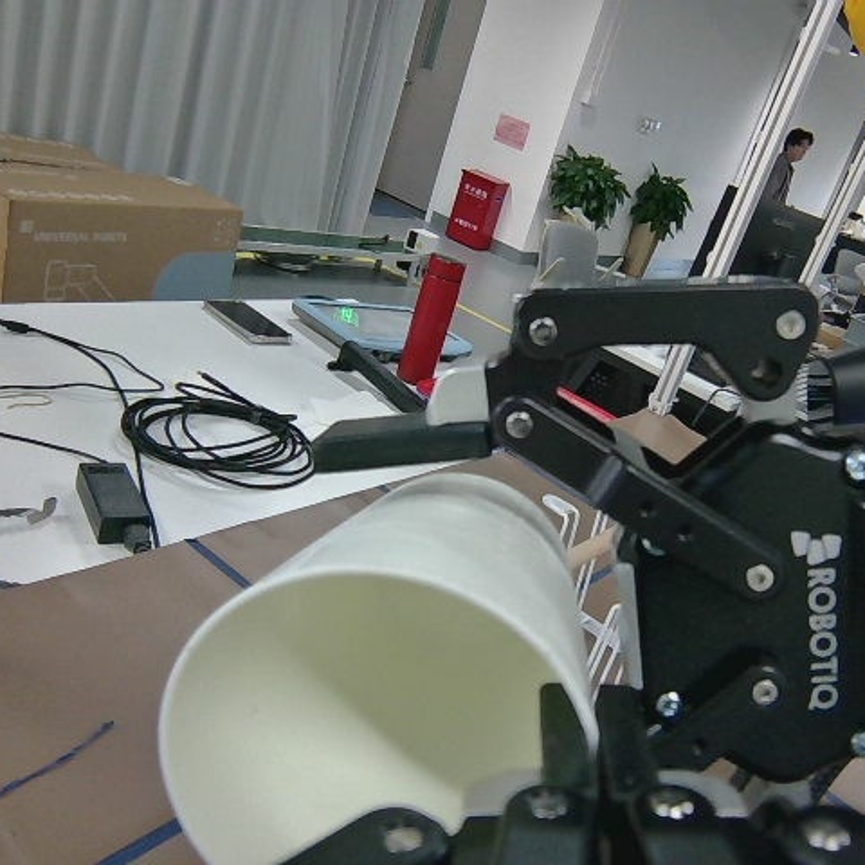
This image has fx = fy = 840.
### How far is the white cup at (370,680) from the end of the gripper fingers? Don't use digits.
sixty-one millimetres

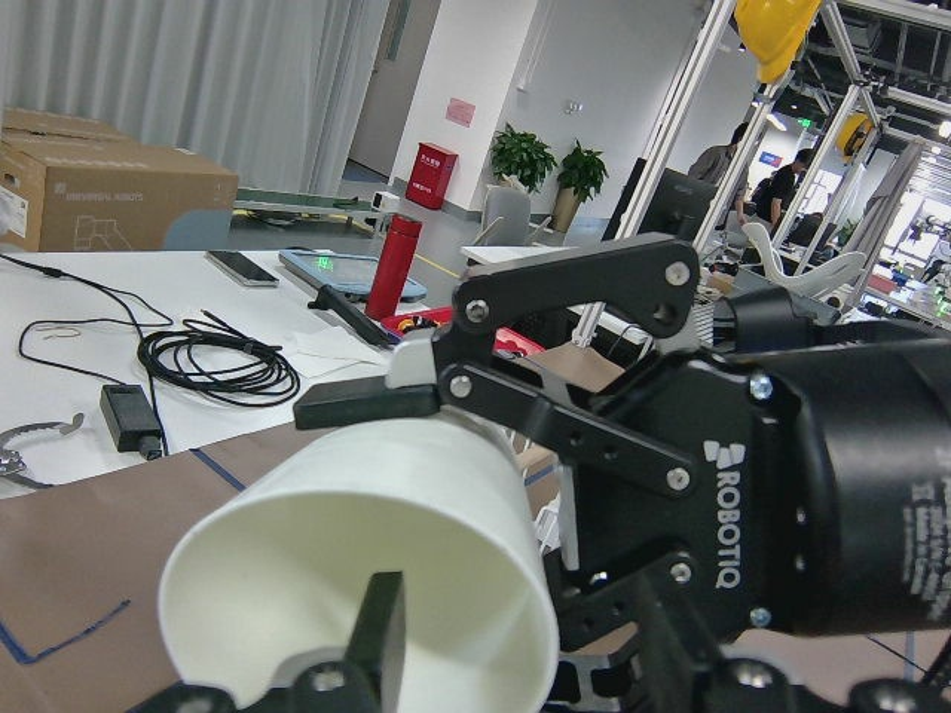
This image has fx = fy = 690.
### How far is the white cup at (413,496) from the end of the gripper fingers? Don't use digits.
fifty-three millimetres

